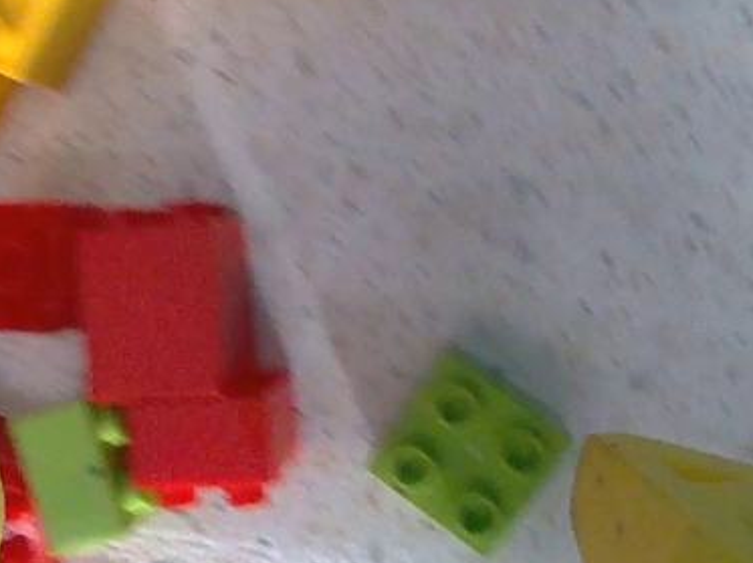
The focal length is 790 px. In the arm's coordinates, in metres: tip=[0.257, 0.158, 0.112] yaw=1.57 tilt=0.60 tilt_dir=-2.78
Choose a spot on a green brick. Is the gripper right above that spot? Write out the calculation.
Green brick: at (469, 451)
Where the gripper would land: (382, 366)
Error right in the picture ≈ 0.020 m
Error up in the picture ≈ -0.015 m
Picture right, in the arm's axes = (cos(yaw), sin(yaw)) = (cos(1.57), sin(1.57)) = (0.001, 1.000)
Picture up, in the arm's axes = (-sin(yaw), cos(yaw)) = (-1.000, 0.001)
Move = error right · picture right + error up · picture up = 0.020 · (0.001, 1.000) + (-0.015) · (-1.000, 0.001) = (0.015, 0.020) m
Goal = tip + move = (0.257, 0.158) + (0.015, 0.020) = (0.272, 0.178) m
Distance to move = √(0.015² + 0.020²) = 0.025 m
Lined up (within 0.02 m)? 0.025 ≥ 0.02, so no
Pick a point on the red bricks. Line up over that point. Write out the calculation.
Red bricks: at (160, 297)
Where the gripper would land: (382, 366)
Error right in the picture ≈ -0.044 m
Error up in the picture ≈ 0.018 m
Picture right, in the arm's axes = (cos(yaw), sin(yaw)) = (cos(1.57), sin(1.57)) = (0.001, 1.000)
Picture up, in the arm's axes = (-sin(yaw), cos(yaw)) = (-1.000, 0.001)
Move = error right · picture right + error up · picture up = -0.044 · (0.001, 1.000) + 0.018 · (-1.000, 0.001) = (-0.018, -0.044) m
Goal = tip + move = (0.257, 0.158) + (-0.018, -0.044) = (0.239, 0.114) m
Distance to move = √((-0.018)² + (-0.044)²) = 0.048 m
Lined up to begin with (within 0.02 m)? 0.048 ≥ 0.02, so no
